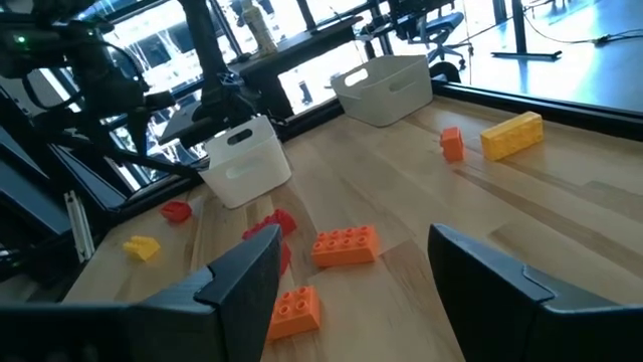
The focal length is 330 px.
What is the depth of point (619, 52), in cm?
227.4
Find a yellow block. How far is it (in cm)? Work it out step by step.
Position in the image: (516, 134)
Opposite edges: (483, 148), (542, 123)
Span in pixels = √((542 − 483)² + (148 − 123)²) = 64 px
Real span ≈ 6.9 cm
Distance = focal length × real span / span in pixels = 330 × 6.9 / 64 = 35.6 cm
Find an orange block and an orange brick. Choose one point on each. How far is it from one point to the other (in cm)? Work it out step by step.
Orange block: at (345, 246), depth ≈ 32.2 cm
Orange brick: at (452, 144), depth ≈ 40.4 cm
Offset across the image ≈ 17.7 cm
Depth offset = 40.4 − 32.2 = 8.2 cm
Total distance = √(offset across the image² + depth offset²) = √(17.7² + 8.2²) = 19.5 cm
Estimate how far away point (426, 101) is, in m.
0.597
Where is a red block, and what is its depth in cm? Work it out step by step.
Position in the image: (175, 210)
Opposite edges: (168, 202), (185, 219)
Span in pixels = √((185 − 168)² + (219 − 202)²) = 24 px
Real span ≈ 4.5 cm
Distance = focal length × real span / span in pixels = 330 × 4.5 / 24 = 61.9 cm
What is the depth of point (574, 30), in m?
2.909
